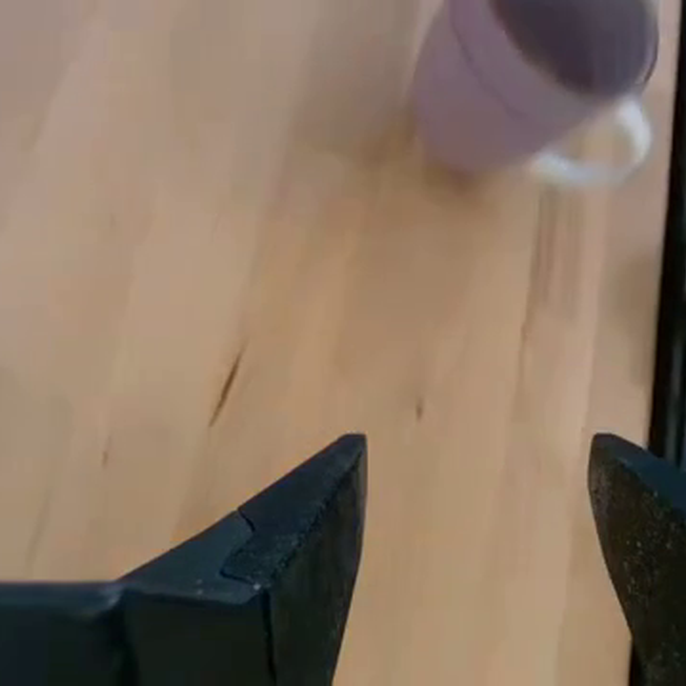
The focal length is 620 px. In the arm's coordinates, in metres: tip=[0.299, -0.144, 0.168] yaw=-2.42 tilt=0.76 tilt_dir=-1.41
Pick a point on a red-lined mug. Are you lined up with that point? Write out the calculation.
Red-lined mug: at (530, 63)
Spot straight below the gripper: (259, 494)
Gap right in the picture ≈ 0.065 m
Gap up in the picture ≈ 0.154 m
Picture right, in the arm's axes = (cos(yaw), sin(yaw)) = (cos(-2.42), sin(-2.42)) = (-0.751, -0.661)
Picture up, in the arm's axes = (-sin(yaw), cos(yaw)) = (0.661, -0.751)
Move = gap right * picture right + gap up * picture up = 0.065 * (-0.751, -0.661) + 0.154 * (0.661, -0.751) = (0.053, -0.159) m
New position = tip + move = (0.299, -0.144) + (0.053, -0.159) = (0.352, -0.303) m
Distance to move = sqrt(0.053^2 + (-0.159)^2) = 0.168 m
Lined up (within 0.02 m)? 0.168 >= 0.02, so no
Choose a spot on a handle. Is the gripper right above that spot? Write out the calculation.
Handle: at (568, 172)
Spot straight below the gripper: (259, 494)
Gap right in the picture ≈ 0.164 m
Gap up in the picture ≈ 0.188 m
Picture right, in the arm's axes = (cos(yaw), sin(yaw)) = (cos(-2.42), sin(-2.42)) = (-0.751, -0.661)
Picture up, in the arm's axes = (-sin(yaw), cos(yaw)) = (0.661, -0.751)
Move = gap right * picture right + gap up * picture up = 0.164 * (-0.751, -0.661) + 0.188 * (0.661, -0.751) = (0.001, -0.250) m
New position = tip + move = (0.299, -0.144) + (0.001, -0.250) = (0.300, -0.394) m
Distance to move = sqrt(0.001^2 + (-0.250)^2) = 0.250 m
Lined up (within 0.02 m)? 0.250 >= 0.02, so no
